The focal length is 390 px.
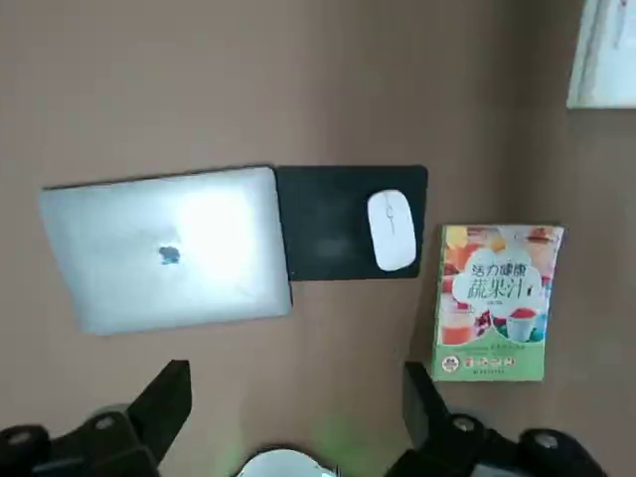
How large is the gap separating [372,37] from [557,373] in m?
0.601

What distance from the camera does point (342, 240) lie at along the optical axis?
539mm

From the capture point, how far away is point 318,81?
477 mm

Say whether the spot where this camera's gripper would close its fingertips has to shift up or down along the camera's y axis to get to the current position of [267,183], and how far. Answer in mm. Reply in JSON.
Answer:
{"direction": "up", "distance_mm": 129}

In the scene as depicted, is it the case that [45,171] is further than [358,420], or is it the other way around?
[358,420]

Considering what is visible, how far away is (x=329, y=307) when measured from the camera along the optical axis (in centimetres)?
57.0

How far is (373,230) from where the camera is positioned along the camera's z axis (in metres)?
0.514

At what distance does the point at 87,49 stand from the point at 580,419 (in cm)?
93.6

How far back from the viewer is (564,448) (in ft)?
0.288

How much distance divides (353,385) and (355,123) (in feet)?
1.305

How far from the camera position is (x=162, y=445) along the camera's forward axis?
0.117 meters

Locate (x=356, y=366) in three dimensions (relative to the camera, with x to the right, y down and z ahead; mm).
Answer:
(57, 192, 604)

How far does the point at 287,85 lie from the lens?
0.476m

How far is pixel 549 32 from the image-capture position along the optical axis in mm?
480

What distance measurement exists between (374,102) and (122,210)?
0.351 metres

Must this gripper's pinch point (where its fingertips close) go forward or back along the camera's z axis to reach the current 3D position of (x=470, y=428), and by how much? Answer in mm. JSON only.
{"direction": "back", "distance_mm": 61}

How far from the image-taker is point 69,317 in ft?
1.785

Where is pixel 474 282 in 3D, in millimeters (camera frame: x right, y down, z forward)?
(226, 57, 562)

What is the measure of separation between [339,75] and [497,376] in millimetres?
496

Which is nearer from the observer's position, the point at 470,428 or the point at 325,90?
the point at 470,428

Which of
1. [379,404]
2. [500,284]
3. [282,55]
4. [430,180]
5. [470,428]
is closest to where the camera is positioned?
[470,428]

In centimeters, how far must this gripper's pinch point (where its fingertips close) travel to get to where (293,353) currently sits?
44.8

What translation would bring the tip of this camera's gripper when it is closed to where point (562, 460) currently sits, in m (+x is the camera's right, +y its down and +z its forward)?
(0.062, -0.003, -0.072)

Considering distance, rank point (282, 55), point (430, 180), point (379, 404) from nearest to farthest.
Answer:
1. point (282, 55)
2. point (430, 180)
3. point (379, 404)

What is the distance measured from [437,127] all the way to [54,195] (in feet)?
1.646

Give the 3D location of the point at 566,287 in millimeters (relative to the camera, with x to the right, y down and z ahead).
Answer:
(384, 68, 593)

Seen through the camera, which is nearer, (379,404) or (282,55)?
(282,55)
